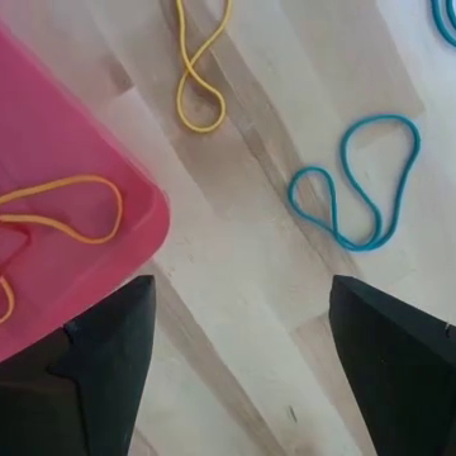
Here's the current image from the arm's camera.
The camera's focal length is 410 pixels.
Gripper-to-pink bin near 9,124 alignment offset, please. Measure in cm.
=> 12.1 centimeters to the left / 2.9 centimeters up.
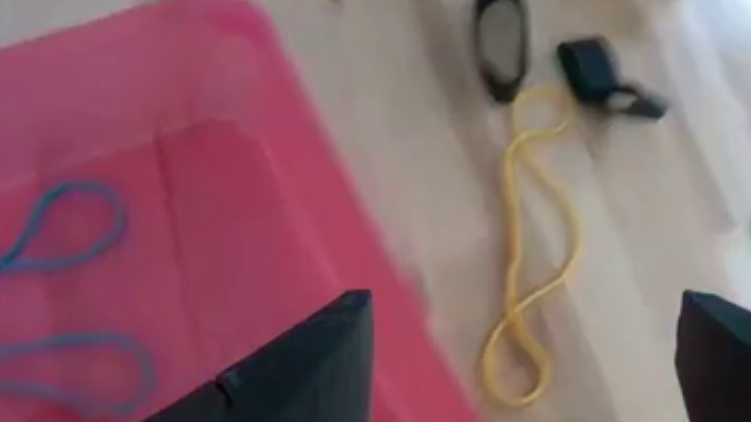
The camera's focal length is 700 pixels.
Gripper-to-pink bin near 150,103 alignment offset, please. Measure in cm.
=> 13.5 centimeters to the left / 0.0 centimeters up.
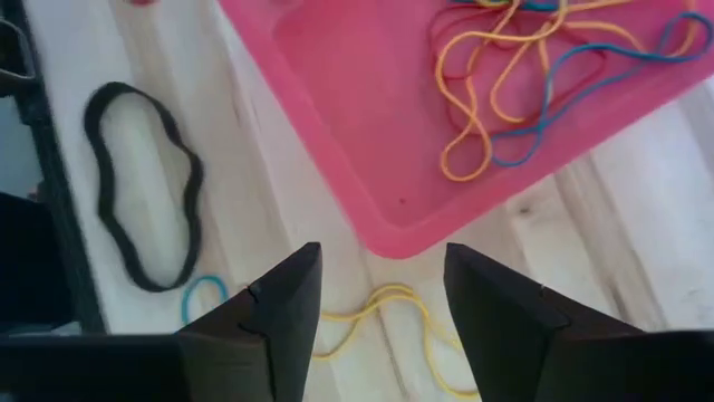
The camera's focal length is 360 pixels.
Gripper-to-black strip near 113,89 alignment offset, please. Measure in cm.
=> 17.9 centimeters to the left / 3.9 centimeters up.
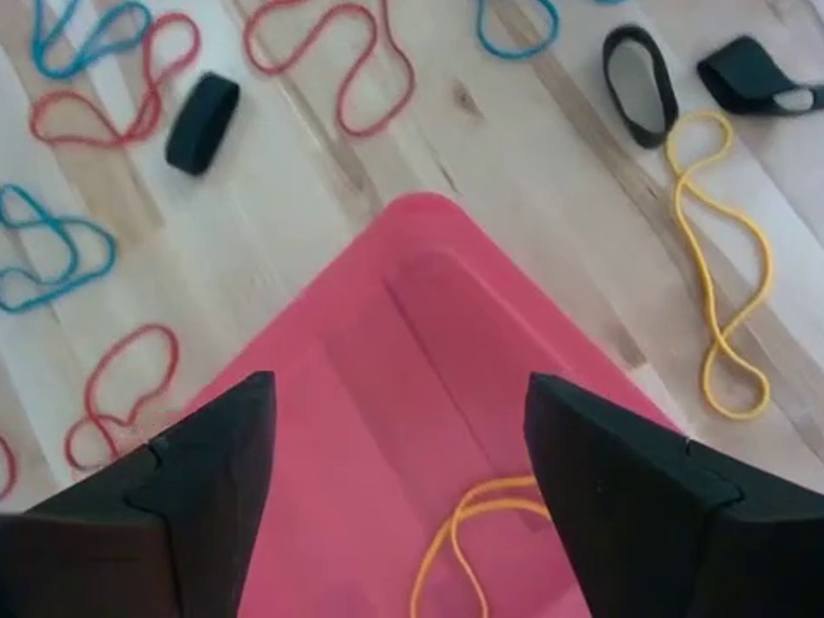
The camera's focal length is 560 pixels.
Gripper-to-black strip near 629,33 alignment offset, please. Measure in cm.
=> 11.6 centimeters to the right / 8.5 centimeters up.
